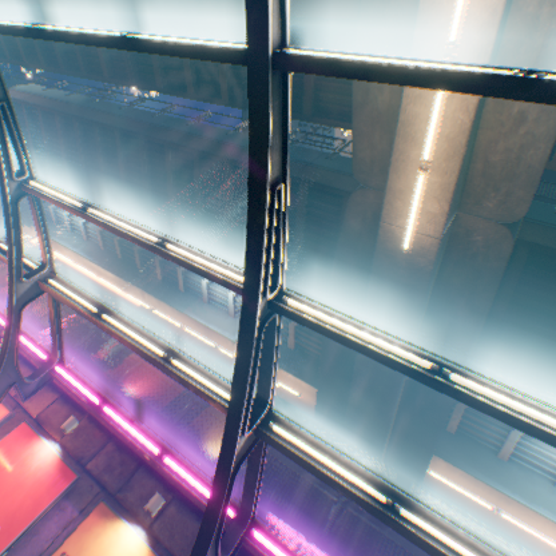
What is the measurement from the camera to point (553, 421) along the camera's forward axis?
5.42 metres

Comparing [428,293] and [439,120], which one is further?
[428,293]

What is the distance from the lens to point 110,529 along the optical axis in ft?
34.4

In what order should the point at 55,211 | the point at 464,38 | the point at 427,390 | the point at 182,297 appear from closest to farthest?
the point at 464,38
the point at 427,390
the point at 182,297
the point at 55,211

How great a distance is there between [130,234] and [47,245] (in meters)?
4.42

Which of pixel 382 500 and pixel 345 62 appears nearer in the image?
pixel 345 62

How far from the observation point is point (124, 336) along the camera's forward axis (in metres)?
9.85

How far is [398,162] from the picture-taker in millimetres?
10327

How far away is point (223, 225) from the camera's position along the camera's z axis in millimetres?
19360

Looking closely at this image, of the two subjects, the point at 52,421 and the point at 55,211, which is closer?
the point at 52,421

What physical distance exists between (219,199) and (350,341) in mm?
13927

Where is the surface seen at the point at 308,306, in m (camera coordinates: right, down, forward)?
(0.41, 0.39, 6.74)

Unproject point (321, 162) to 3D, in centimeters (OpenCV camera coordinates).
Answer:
(163, -460, 1666)

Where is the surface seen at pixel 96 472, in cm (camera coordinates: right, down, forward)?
(-484, 505, 1152)

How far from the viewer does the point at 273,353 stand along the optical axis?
7591 millimetres

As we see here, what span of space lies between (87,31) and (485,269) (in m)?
11.0

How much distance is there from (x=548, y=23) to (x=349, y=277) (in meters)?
8.22

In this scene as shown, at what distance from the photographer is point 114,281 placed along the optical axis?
25305mm

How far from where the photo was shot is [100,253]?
2625 centimetres

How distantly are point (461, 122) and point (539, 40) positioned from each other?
6.11 feet

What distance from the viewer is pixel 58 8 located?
1728 cm

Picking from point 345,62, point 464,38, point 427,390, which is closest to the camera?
point 345,62

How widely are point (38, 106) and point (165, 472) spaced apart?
2183 centimetres
